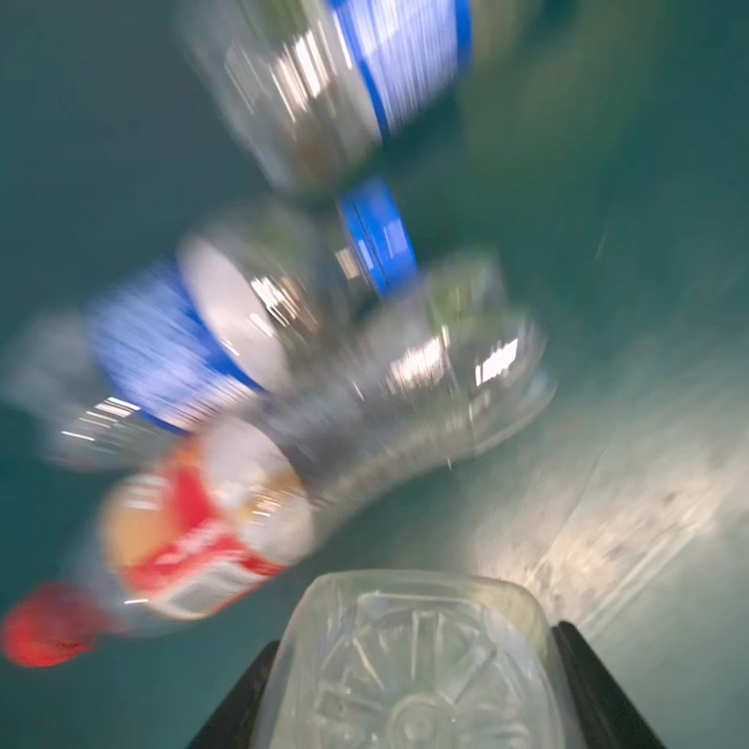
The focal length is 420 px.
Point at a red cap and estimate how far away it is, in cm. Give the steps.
Location: (52, 625)
Edge pixels: (23, 600), (72, 657)
Apparent span = √((72 - 23)² + (657 - 600)²) = 75 px
True span ≈ 3.0 cm
Distance = focal length × true span / apparent span = 420 × 3.0 / 75 = 16.8 cm
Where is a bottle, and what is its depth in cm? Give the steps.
Location: (435, 386)
Edge pixels: (220, 416), (312, 551)
Apparent span = √((312 - 220)² + (551 - 416)²) = 163 px
True span ≈ 5.6 cm
Distance = focal length × true span / apparent span = 420 × 5.6 / 163 = 14.4 cm
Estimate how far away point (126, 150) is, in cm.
19.9
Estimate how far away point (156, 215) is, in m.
0.199
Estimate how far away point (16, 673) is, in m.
0.229
